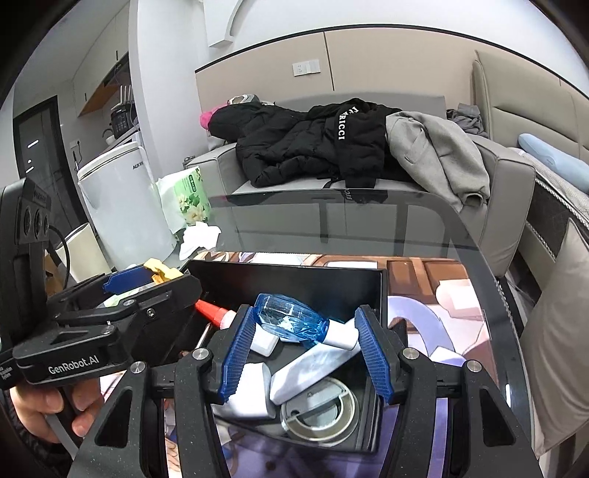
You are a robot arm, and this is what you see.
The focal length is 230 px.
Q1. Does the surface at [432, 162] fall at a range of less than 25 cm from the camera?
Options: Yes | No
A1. No

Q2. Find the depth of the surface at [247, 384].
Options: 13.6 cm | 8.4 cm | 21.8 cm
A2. 13.6 cm

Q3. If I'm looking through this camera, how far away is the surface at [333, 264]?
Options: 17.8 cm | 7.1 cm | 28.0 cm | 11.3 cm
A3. 28.0 cm

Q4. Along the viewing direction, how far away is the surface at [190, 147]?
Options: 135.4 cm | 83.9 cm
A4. 135.4 cm

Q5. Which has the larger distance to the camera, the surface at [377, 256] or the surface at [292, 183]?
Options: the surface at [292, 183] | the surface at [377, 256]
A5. the surface at [292, 183]

